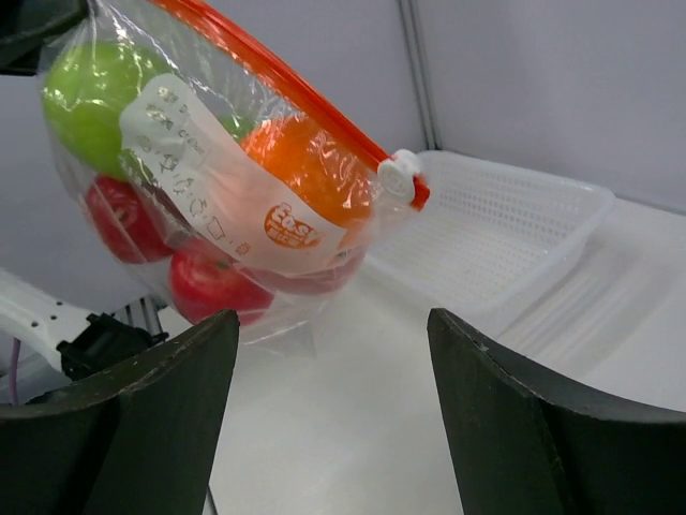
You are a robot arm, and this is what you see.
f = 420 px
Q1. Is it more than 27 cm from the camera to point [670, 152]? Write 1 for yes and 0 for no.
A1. 1

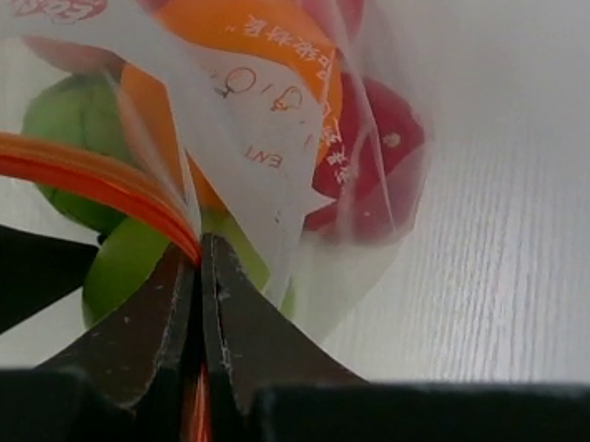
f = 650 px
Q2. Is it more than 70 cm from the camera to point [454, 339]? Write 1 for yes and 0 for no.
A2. 0

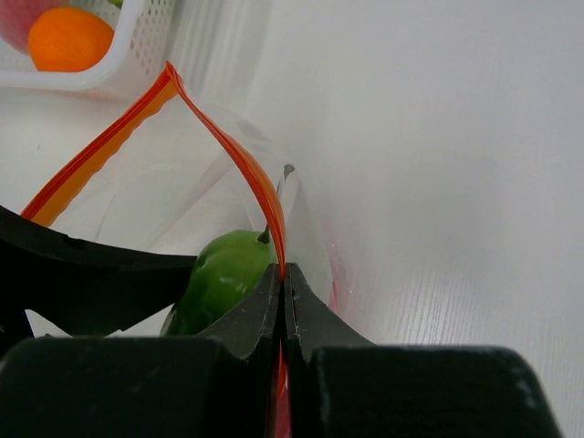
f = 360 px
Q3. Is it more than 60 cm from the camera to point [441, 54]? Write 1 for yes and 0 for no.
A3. 0

